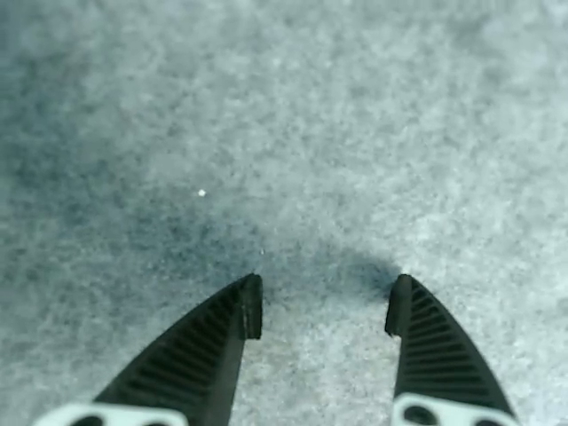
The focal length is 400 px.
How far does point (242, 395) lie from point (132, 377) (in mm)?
55

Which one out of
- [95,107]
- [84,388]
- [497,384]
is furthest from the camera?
[84,388]

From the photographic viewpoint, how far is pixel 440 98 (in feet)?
0.361

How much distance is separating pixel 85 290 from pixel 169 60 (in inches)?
2.69

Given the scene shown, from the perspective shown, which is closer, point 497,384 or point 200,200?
point 497,384

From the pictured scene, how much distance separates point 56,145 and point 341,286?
8.7 cm

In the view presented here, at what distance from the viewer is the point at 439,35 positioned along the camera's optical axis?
0.106 m

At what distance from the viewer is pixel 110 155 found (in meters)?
0.106

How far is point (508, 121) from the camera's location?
11.3 cm

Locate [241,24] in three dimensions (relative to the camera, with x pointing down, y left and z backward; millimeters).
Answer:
(-47, 13, -100)

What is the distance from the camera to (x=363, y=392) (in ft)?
0.425

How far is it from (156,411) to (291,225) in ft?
0.191

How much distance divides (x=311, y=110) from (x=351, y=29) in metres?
0.023

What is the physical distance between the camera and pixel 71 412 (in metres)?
0.071

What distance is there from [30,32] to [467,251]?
13.1 cm

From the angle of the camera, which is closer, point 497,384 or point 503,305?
point 497,384

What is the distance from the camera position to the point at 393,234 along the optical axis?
11.8 centimetres

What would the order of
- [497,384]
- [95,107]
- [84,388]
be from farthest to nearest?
[84,388] > [95,107] > [497,384]

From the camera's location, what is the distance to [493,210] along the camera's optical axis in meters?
0.119

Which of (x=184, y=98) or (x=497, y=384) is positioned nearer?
(x=497, y=384)

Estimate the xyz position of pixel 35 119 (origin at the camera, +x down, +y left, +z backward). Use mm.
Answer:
(-24, 66, -102)

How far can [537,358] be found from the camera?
0.433 feet

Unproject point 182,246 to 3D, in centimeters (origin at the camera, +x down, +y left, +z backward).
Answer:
(0.9, 3.2, -11.4)
